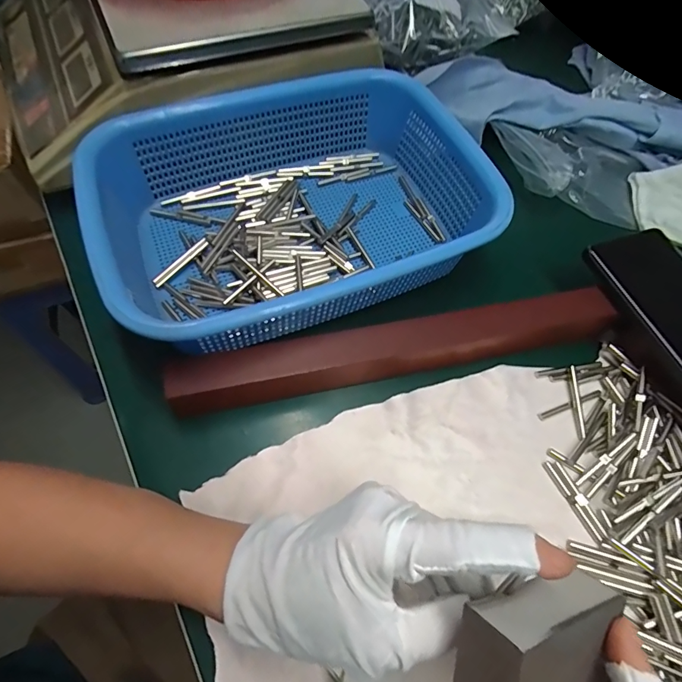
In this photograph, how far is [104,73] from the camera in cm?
31.0

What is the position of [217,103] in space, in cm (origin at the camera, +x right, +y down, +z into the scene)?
(-9.8, -19.0, 32.5)

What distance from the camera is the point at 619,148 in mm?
413

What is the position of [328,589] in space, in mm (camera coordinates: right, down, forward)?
(-5, 100, 164)

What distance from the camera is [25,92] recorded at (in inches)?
14.42

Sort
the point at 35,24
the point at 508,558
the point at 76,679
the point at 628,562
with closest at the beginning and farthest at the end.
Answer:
the point at 508,558, the point at 628,562, the point at 76,679, the point at 35,24

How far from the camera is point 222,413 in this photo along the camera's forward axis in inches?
11.19

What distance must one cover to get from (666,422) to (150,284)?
0.389 meters

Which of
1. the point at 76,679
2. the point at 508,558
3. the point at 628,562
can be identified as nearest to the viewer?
the point at 508,558

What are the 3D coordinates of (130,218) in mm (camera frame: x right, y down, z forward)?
(-171, -99, 332)

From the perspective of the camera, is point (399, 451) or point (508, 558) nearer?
point (508, 558)

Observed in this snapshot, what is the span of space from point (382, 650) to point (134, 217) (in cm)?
34.2

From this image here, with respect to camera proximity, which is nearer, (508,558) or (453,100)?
(508,558)

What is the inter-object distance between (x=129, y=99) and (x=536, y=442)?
392mm

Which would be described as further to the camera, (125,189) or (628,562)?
(125,189)

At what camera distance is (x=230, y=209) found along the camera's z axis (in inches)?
14.22

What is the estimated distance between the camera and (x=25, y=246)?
583 mm

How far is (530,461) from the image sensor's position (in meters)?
0.278

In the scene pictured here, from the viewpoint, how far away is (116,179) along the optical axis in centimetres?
31.4

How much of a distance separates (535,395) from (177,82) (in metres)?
0.366

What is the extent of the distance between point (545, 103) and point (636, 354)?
26.6cm

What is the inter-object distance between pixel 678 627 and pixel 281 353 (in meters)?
0.276

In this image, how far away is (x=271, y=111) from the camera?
34.5 centimetres
